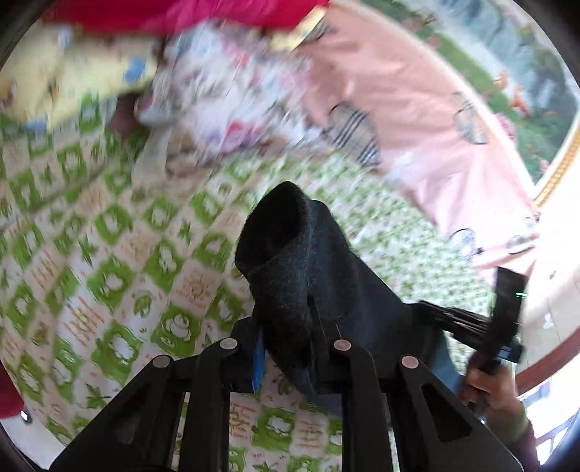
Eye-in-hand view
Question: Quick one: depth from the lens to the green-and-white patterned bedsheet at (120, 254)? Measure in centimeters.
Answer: About 18 cm.

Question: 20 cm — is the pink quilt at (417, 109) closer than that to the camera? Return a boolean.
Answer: False

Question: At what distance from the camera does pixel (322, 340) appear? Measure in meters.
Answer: The camera is 0.08 m from pixel (322, 340).

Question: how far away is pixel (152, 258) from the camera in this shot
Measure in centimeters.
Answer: That's 20 cm.

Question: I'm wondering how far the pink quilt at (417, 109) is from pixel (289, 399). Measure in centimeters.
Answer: About 66 cm apart.

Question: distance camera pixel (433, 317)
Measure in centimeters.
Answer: Approximately 23 cm.

